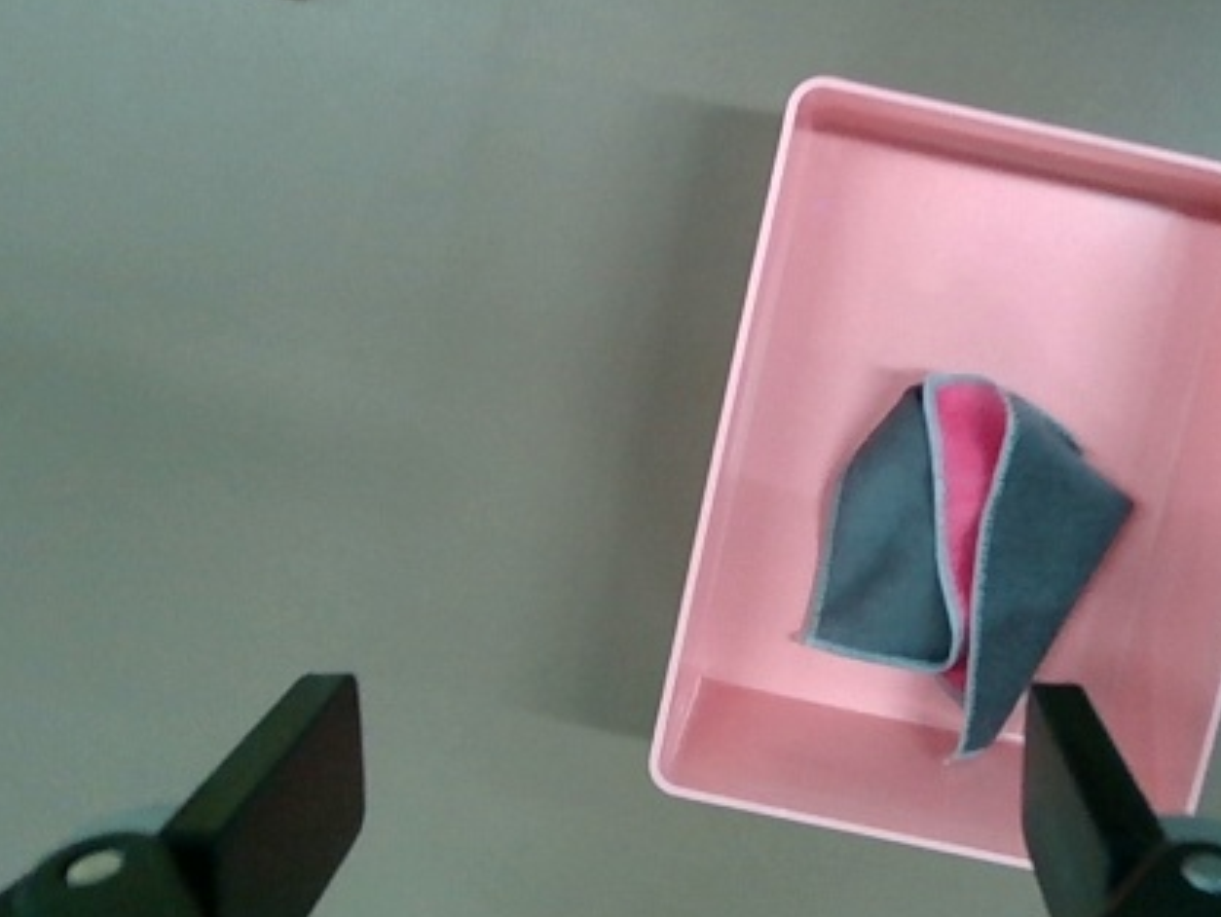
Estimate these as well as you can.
1. With columns numbered from the right edge, is the column shift that would bring the small soft cloth located at (x=977, y=524) to the centre negative or positive?
Positive
2. If the hand sits mid-frame, which side of it, left or right, has less room to spare because of the small soft cloth located at (x=977, y=524)?
Right
3. Taking max over x of the image's centre point and the pink fabric located at (x=968, y=407), which would be picked, the object or the centre?
The object
